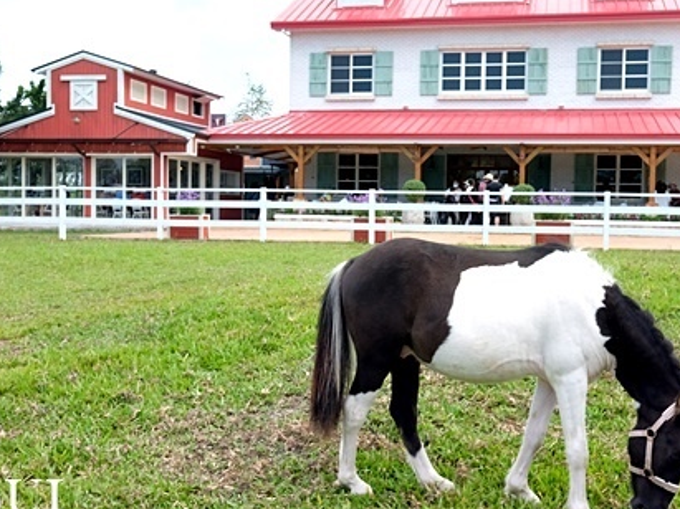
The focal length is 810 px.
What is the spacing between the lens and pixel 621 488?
13.0ft

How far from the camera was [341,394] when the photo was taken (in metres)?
3.77

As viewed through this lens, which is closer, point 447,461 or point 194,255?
point 447,461

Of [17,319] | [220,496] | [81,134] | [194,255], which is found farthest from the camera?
[81,134]

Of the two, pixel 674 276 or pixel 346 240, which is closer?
pixel 674 276

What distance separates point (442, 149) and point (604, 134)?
523 centimetres

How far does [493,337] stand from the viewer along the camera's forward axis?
11.4 ft

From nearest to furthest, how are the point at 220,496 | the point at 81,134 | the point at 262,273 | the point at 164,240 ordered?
the point at 220,496 → the point at 262,273 → the point at 164,240 → the point at 81,134

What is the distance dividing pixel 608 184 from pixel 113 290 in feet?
53.3

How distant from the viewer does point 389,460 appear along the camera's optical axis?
439cm

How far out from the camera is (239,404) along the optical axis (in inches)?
201

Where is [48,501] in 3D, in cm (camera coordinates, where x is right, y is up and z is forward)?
(-135, -115, 388)

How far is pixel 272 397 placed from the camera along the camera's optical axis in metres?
5.23

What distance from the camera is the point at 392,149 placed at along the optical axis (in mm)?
21209

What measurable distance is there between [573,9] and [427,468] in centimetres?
1983

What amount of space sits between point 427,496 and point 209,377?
2.12 meters

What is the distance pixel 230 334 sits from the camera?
6.49 meters

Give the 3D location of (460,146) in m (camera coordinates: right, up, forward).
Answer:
(3.35, 2.98, 22.20)

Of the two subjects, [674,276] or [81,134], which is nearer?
[674,276]

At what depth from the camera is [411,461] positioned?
13.1ft

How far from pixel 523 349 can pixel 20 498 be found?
2.44 meters

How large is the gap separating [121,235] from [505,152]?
33.8 feet

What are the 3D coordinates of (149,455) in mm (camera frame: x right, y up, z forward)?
(-1007, -1073, 4408)
